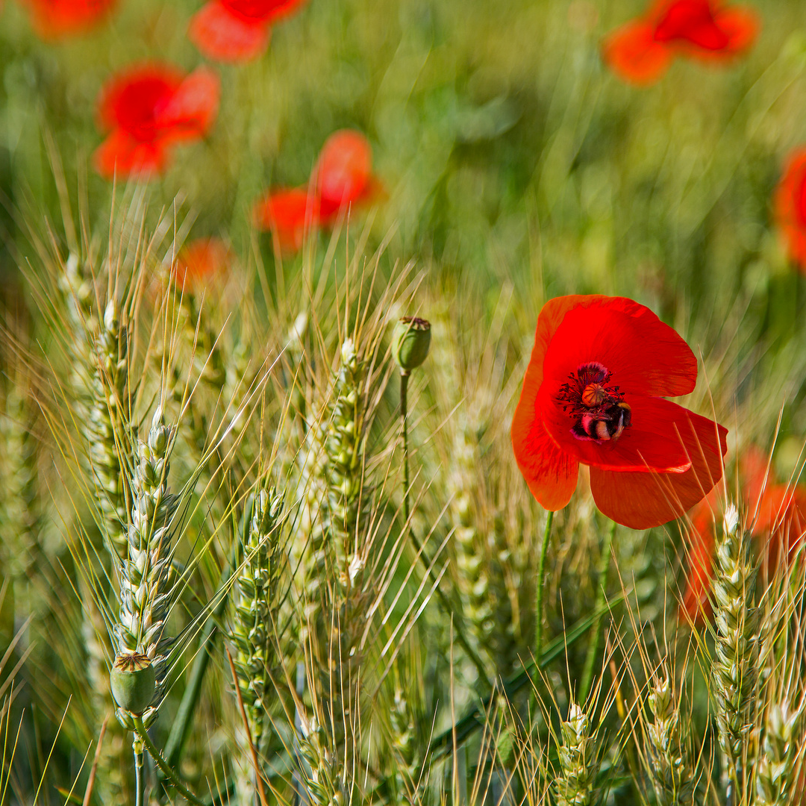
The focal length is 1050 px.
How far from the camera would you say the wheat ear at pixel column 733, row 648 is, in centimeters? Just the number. 30.8
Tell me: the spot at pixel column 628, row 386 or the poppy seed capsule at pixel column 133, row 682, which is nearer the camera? poppy seed capsule at pixel column 133, row 682
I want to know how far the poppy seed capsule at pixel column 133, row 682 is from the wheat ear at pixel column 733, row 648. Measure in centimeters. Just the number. 17.0
